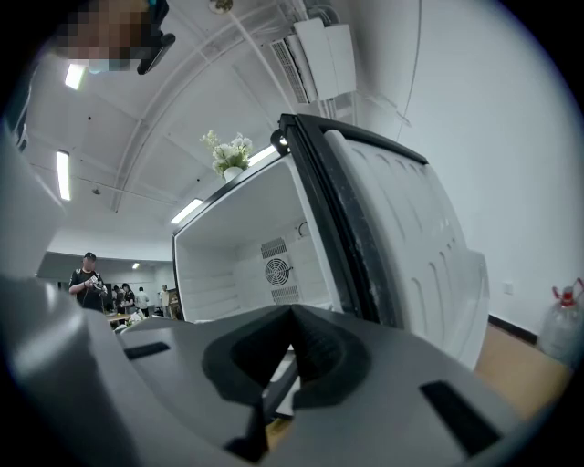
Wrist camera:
[INFO] pixel (351, 207) distance from viewpoint: 10.6cm
[INFO] est. distance pixel (173, 245) to pixel (289, 286): 34.8cm
[INFO] distance from camera to pixel (351, 324): 6.8cm
[INFO] pixel (170, 209) depth value: 297.5cm
[INFO] estimated 3D distance, pixel (351, 324) to pixel (170, 209): 451.3cm
[INFO] pixel (212, 214) to pixel (176, 280) dist: 21.0cm
[INFO] pixel (212, 214) vs pixel (173, 245) farther: Pixel (173, 245)
[INFO] sensor-to-pixel (176, 280) distance: 28.5cm
